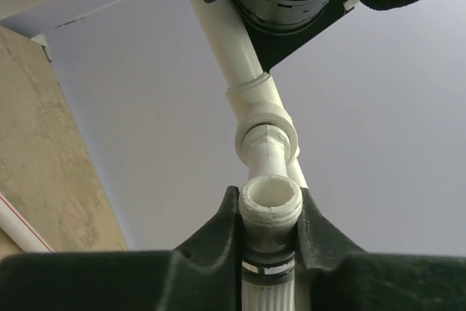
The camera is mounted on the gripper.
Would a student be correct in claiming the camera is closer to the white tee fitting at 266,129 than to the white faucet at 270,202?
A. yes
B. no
B. no
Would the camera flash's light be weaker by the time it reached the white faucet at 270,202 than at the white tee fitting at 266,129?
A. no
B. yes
A. no
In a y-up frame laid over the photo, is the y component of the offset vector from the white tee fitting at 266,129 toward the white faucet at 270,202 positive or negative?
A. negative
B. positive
A. negative
